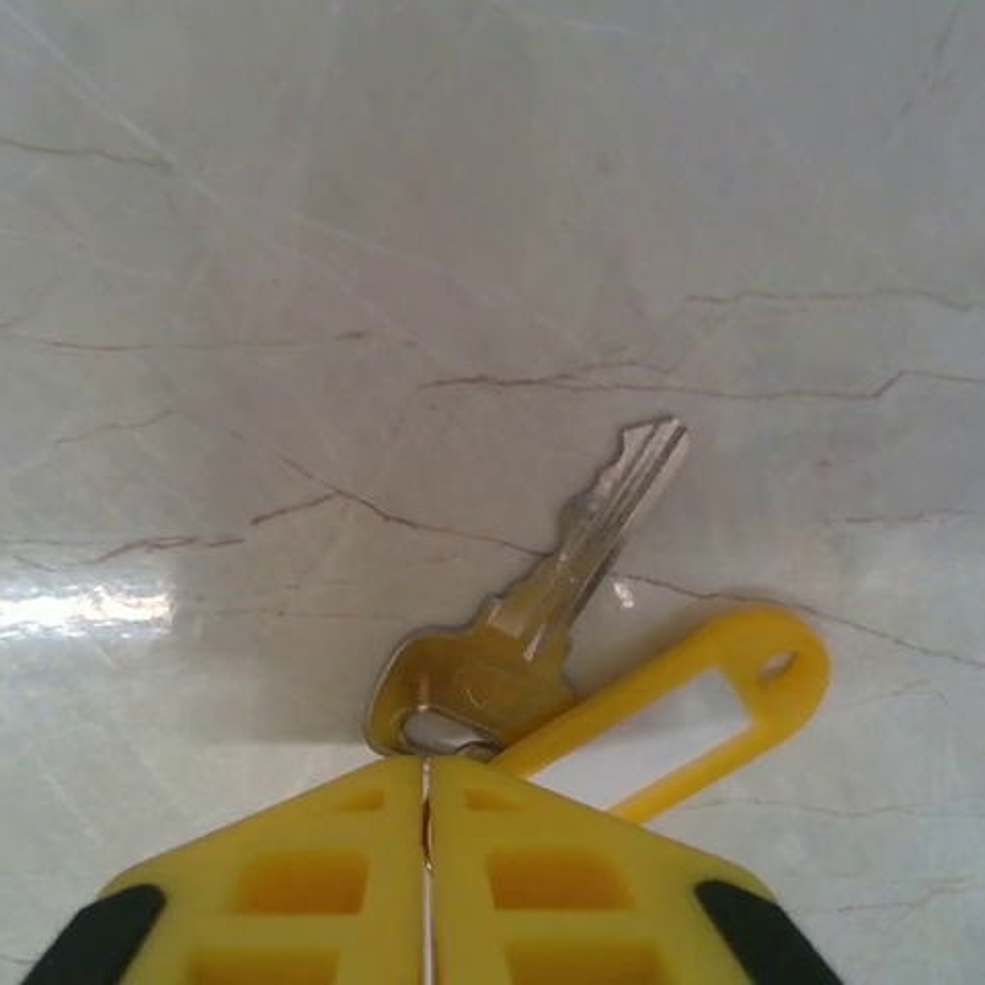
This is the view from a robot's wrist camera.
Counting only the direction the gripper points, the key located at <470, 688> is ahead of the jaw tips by 9 mm.
